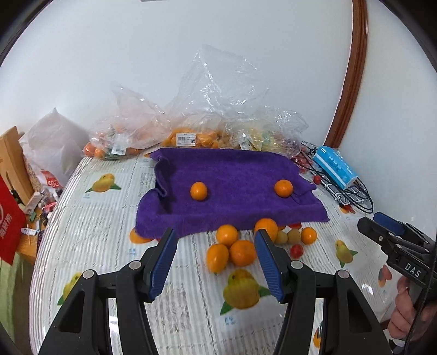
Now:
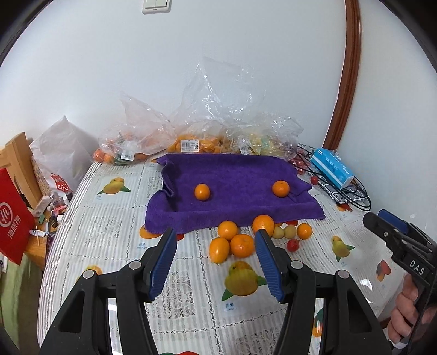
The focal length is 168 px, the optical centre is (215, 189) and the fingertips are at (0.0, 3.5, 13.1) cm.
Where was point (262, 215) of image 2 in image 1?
[265, 218]
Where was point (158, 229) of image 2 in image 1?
[150, 233]
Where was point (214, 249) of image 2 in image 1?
[212, 256]
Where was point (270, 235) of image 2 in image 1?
[273, 240]
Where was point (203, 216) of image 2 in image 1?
[200, 220]
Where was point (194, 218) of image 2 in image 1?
[190, 221]
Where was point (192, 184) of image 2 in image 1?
[188, 182]
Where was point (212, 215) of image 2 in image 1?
[210, 218]
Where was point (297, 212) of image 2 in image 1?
[300, 214]
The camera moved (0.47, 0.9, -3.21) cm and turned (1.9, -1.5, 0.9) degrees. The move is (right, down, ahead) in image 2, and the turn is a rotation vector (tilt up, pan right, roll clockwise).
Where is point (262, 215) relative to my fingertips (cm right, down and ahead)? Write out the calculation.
Match in image 1: (265, 218)
Lens distortion: small
With the camera's turn undone = (265, 218) rotated by (-1.9, 1.5, -0.9) degrees = (271, 223)
Disparity in x = 271 - 262 = 9 px, too small to triangulate
Depth ≈ 30.6 cm
Right of the camera ≈ 8.8 cm
Down from the camera ≈ 4.8 cm
From the fingertips = (right, down, depth) - fingertips = (8.8, 4.8, 30.6) - (0.0, 3.5, 13.1) = (8.8, 1.3, 17.5) cm
Would the fingertips close on that exact spot? no
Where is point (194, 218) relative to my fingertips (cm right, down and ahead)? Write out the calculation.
Match in image 1: (190, 221)
Lens distortion: small
With the camera's turn undone = (190, 221) rotated by (-1.9, 1.5, -0.9) degrees = (195, 227)
Disparity in y = 227 - 218 = 9 px, too small to triangulate
Depth ≈ 27.9 cm
Right of the camera = (x - centre x) × depth / focal length = (194 - 215) × 27.9 / 168 = -3.5 cm
Down from the camera = (y - centre y) × depth / focal length = (218 - 189) × 27.9 / 168 = 4.8 cm
From the fingertips = (right, down, depth) - fingertips = (-3.5, 4.8, 27.9) - (0.0, 3.5, 13.1) = (-3.5, 1.3, 14.8) cm
Would the fingertips close on that exact spot? no
